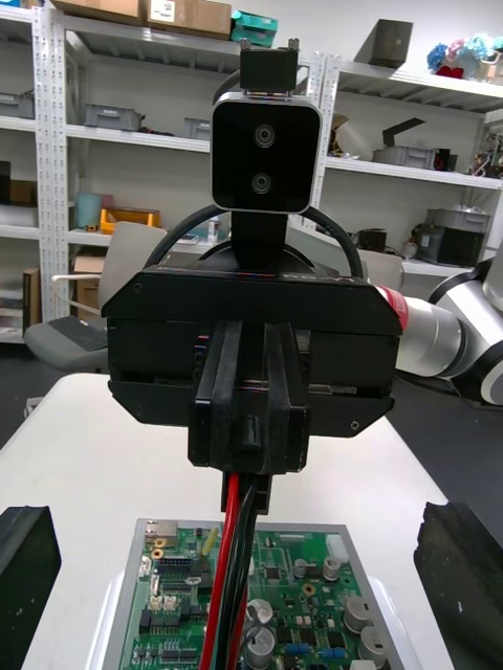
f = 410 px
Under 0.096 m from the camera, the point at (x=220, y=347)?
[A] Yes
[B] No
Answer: [B]
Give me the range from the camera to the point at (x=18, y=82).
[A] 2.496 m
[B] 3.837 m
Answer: [A]
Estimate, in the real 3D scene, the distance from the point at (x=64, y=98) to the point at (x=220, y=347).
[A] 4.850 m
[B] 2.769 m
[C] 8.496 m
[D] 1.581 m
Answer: [B]
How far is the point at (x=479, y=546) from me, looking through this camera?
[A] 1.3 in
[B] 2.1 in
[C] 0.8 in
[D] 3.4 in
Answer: [D]
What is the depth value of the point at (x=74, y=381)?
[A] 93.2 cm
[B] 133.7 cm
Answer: [A]
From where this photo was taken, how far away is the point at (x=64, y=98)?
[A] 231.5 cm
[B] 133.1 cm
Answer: [A]
